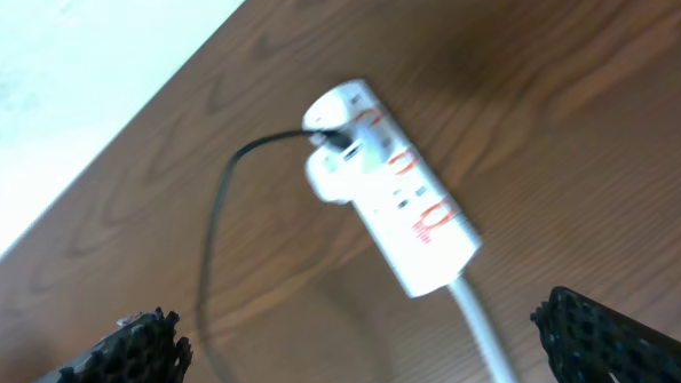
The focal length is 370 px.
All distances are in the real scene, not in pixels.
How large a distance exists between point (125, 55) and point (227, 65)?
5.08 inches

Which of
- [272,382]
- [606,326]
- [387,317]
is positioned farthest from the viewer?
[272,382]

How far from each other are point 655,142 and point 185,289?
47.2 centimetres

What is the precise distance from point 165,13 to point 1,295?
0.578 m

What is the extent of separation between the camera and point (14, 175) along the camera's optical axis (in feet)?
1.778

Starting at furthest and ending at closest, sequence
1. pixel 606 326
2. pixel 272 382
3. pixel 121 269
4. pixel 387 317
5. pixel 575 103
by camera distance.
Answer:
pixel 121 269 → pixel 272 382 → pixel 387 317 → pixel 575 103 → pixel 606 326

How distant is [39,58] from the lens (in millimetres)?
423

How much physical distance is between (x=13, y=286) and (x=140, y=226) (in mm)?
332

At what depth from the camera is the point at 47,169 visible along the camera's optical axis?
1.838 ft

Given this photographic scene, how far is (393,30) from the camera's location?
366 millimetres

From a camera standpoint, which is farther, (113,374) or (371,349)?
(371,349)

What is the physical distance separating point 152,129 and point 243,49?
17.7cm

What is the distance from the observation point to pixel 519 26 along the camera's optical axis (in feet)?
1.021

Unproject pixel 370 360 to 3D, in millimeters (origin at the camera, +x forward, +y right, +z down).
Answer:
(329, 27, 151)

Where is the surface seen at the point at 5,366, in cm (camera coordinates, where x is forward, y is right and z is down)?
(60.2, -54.5, 28.5)

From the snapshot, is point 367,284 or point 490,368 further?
point 367,284

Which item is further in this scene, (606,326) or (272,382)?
(272,382)

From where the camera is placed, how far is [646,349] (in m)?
0.061

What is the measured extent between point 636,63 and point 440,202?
0.572 feet

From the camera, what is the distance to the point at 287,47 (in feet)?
1.392

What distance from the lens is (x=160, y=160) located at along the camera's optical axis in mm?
498

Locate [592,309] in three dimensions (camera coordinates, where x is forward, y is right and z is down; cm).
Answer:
(7.4, 5.1, 2.4)

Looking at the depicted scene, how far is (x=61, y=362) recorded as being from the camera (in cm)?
53.6
